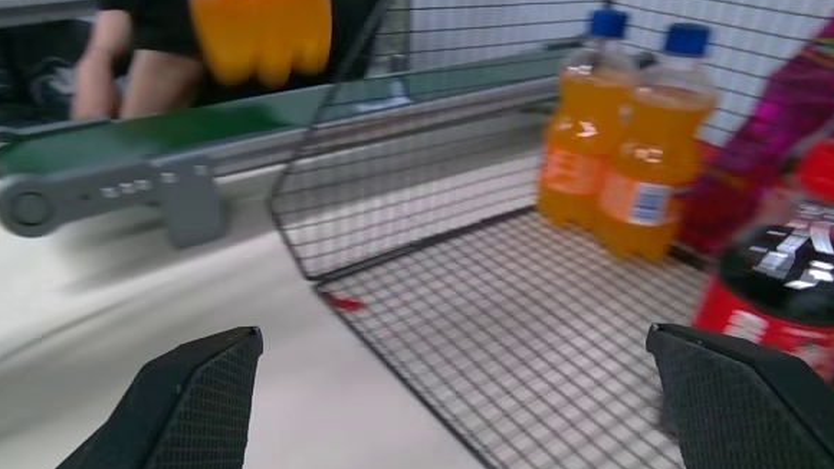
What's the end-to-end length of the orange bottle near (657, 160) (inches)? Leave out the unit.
6.0
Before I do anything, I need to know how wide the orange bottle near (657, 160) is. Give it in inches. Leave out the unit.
2.0
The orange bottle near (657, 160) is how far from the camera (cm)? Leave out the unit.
38.0
